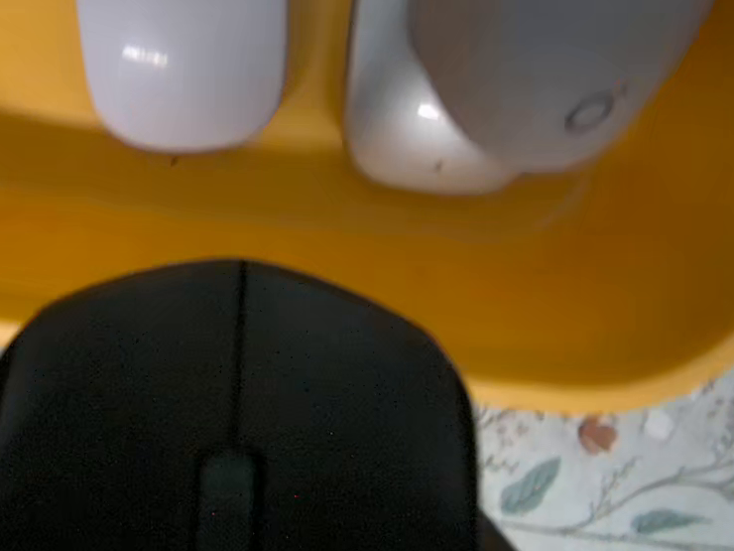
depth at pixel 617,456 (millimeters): 247
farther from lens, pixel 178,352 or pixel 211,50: pixel 211,50
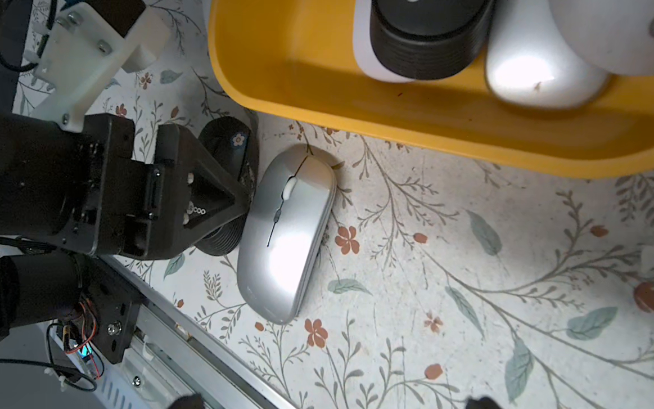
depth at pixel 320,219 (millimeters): 242
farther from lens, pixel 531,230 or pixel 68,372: pixel 68,372
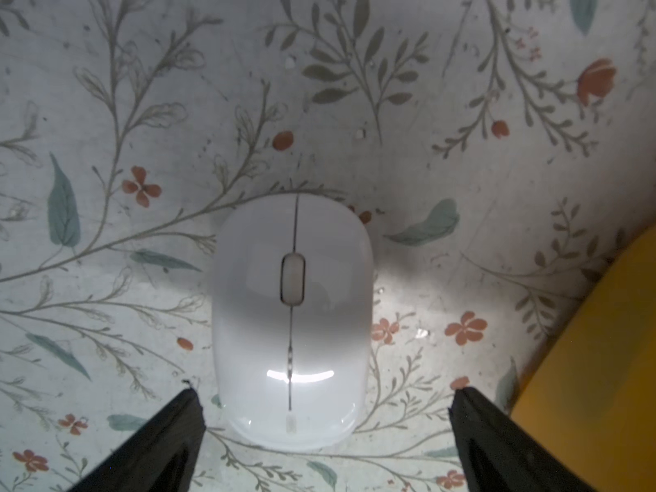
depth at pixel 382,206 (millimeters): 105
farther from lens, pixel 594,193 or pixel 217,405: pixel 217,405
